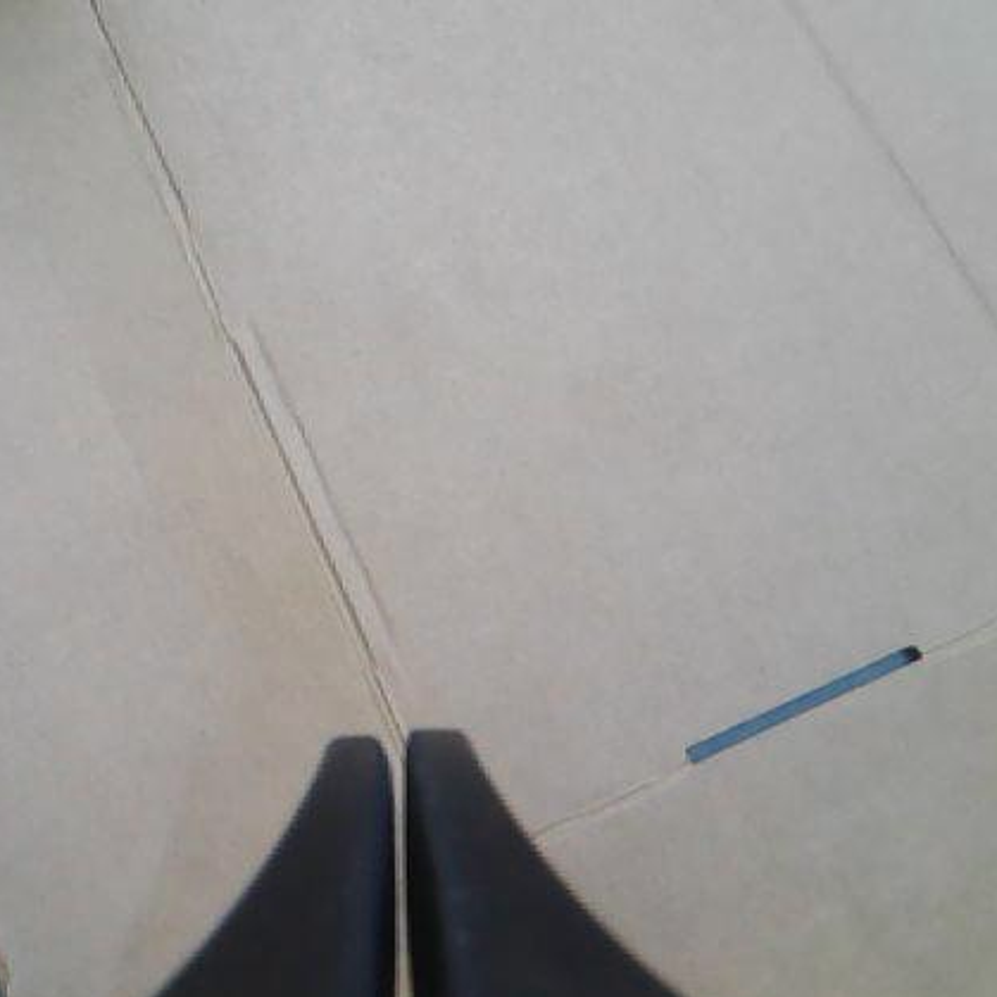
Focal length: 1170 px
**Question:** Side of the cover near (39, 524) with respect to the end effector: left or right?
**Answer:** Left

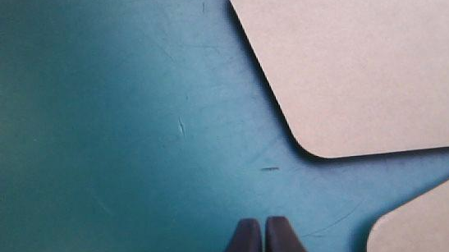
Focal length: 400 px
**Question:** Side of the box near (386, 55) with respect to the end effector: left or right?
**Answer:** Right

